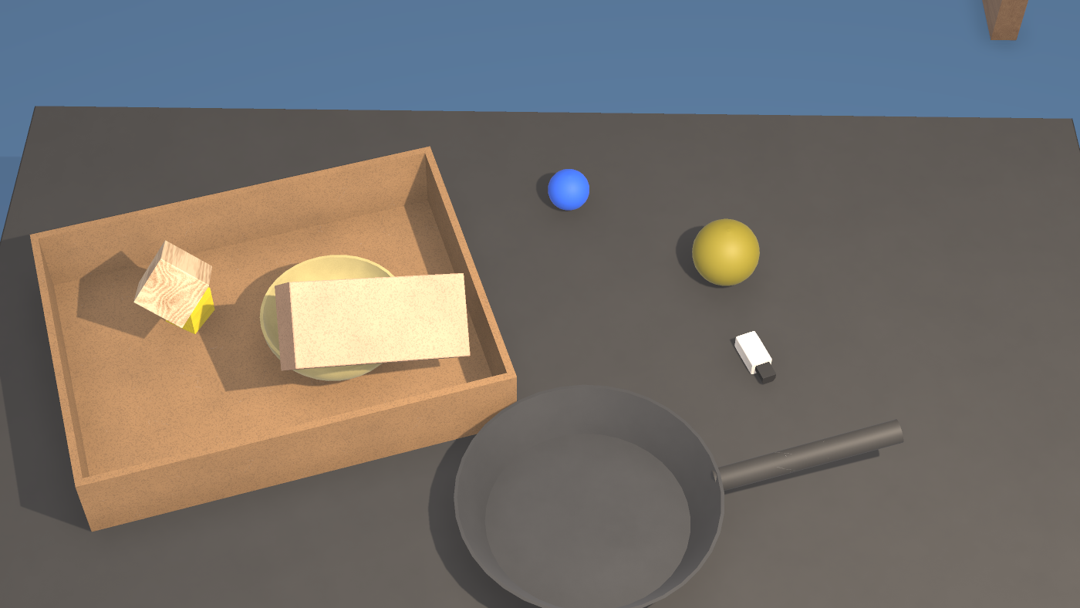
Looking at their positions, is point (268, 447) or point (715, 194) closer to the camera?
point (268, 447)

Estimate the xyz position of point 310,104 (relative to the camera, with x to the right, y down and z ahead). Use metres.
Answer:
(-0.407, -0.354, 3.152)

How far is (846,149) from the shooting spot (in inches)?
74.73

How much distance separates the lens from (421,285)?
5.360 feet

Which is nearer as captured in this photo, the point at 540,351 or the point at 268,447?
the point at 268,447

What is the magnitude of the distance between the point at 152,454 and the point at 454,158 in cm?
46.4

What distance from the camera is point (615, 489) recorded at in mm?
1627

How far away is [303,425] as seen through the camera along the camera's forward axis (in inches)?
62.27

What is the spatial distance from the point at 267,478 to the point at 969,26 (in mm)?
2084

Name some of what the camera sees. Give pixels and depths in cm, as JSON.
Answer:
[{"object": "pan", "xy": [608, 495], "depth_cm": 162.2}, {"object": "plug", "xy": [755, 356], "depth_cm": 170.7}]

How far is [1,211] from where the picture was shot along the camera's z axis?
9.811 feet

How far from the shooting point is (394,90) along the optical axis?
3.176 m

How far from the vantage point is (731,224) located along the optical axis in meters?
1.745

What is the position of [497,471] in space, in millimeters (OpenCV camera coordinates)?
(-39, 153, 1632)

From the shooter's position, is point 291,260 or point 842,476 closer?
point 842,476

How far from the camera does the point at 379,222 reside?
1824 millimetres

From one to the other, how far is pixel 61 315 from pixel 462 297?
0.410 m

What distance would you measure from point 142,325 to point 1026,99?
6.392 feet
